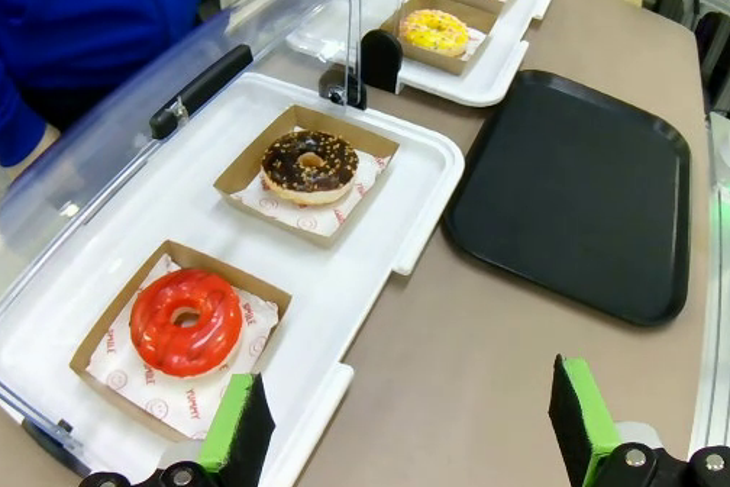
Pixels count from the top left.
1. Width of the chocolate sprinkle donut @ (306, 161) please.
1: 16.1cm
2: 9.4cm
2
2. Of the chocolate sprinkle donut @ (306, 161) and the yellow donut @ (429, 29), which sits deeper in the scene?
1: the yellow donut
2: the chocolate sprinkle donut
1
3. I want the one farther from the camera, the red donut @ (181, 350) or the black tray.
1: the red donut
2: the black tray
2
